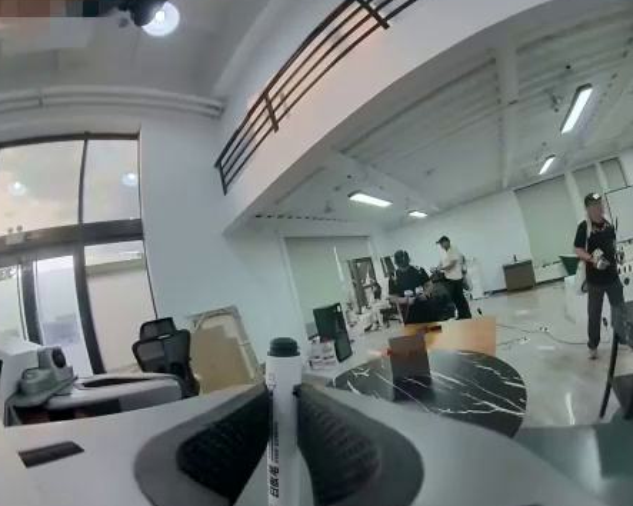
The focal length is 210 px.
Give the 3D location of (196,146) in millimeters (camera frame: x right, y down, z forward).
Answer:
(-2247, -2131, 3589)

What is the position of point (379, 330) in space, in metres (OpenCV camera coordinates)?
(1.775, 2.109, 5.708)

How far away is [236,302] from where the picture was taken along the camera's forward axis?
11.294ft

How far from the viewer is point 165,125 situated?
10.562 ft

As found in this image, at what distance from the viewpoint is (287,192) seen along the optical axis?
136.94 inches

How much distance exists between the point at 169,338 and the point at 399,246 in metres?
7.004

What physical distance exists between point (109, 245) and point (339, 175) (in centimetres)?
382.2

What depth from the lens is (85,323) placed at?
192.3 cm

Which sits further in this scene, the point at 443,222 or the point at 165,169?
the point at 443,222

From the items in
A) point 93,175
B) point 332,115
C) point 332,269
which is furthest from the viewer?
point 332,269

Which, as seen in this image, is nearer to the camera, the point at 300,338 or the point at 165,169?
the point at 165,169

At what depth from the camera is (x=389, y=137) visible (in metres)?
2.623

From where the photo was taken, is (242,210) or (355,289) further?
(355,289)

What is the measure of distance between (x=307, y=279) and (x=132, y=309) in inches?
140.19

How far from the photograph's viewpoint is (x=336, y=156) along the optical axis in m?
2.623

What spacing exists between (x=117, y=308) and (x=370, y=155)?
4.370 meters

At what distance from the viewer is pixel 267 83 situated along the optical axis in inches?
105.33

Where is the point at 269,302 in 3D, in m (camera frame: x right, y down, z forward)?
(-0.878, 0.930, 3.913)

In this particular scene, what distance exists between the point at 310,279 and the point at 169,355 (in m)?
3.644

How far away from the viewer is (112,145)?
9.060ft

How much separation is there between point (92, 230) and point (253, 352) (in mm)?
3293

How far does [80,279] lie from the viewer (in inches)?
79.88

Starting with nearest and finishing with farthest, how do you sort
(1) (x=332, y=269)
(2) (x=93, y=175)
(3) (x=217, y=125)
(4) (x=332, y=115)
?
1. (4) (x=332, y=115)
2. (2) (x=93, y=175)
3. (3) (x=217, y=125)
4. (1) (x=332, y=269)
